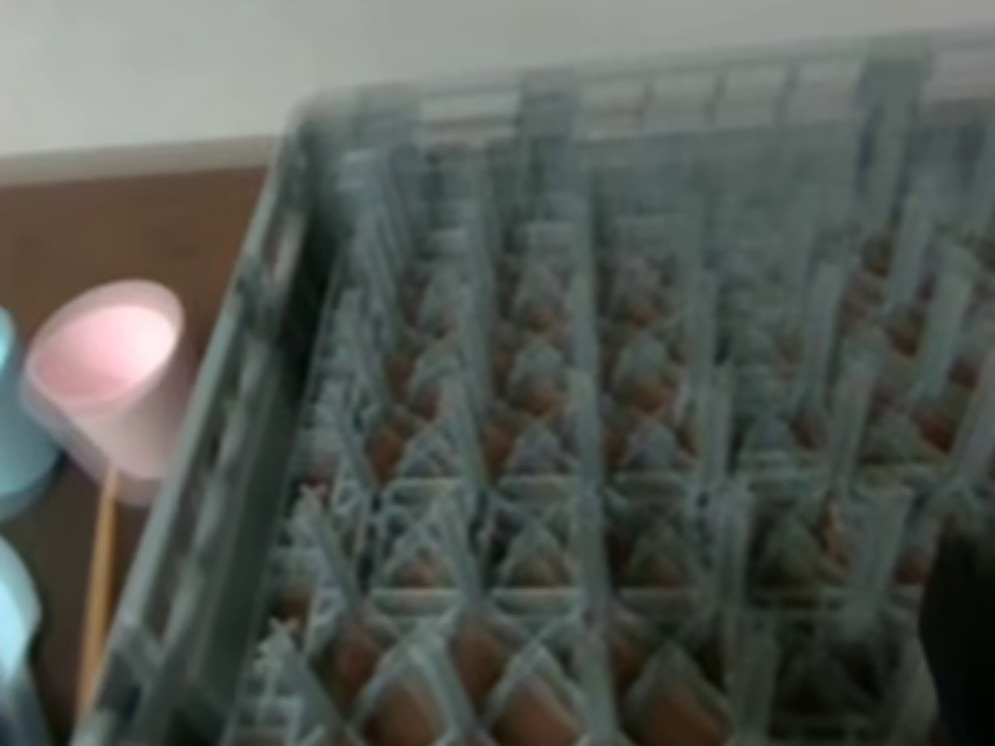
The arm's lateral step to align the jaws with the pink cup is 18.3 cm to the left.
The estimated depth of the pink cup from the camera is 46.3 cm.
